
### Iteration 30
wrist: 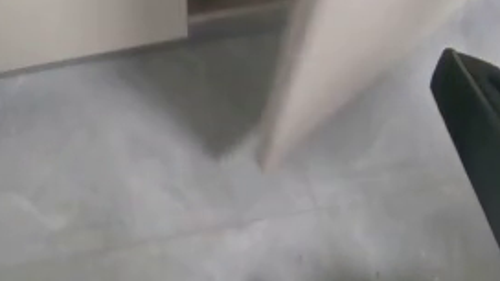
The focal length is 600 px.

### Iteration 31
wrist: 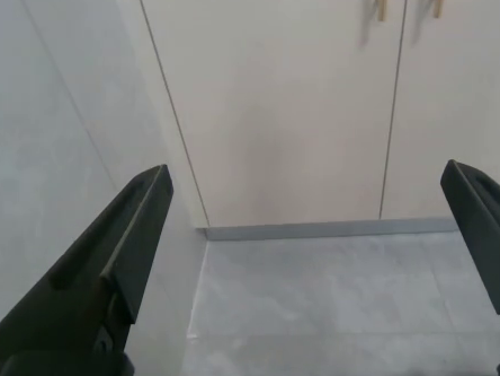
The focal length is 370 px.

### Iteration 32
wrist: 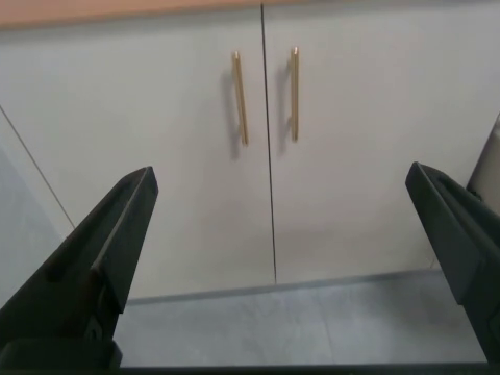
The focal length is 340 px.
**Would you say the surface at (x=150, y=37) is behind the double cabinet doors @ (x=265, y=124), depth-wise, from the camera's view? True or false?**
False.

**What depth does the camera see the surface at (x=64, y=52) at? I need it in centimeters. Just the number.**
43.8

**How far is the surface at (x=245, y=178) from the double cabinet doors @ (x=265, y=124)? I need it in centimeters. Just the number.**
11.4

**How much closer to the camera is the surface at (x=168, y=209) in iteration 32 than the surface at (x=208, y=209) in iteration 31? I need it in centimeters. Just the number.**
16.4

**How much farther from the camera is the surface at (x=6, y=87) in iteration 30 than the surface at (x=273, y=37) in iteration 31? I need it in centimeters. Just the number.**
23.0

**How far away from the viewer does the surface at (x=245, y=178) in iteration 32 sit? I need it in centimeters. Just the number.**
61.2

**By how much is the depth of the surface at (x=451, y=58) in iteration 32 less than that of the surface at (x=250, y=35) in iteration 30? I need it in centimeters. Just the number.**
37.2

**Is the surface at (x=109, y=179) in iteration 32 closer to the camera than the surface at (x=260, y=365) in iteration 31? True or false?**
True.

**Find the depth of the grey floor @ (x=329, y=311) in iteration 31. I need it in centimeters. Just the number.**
77.5

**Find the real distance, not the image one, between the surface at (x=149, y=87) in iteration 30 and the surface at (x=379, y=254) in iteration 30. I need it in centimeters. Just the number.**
37.2

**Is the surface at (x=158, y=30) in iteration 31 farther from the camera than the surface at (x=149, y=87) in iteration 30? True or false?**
False.

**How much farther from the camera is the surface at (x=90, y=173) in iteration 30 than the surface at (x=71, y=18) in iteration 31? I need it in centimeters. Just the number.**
32.0

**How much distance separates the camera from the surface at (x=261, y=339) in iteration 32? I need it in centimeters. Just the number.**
84.8

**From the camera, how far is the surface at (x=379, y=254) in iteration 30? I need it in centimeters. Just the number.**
77.9

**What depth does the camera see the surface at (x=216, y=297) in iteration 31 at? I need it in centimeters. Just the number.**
83.1

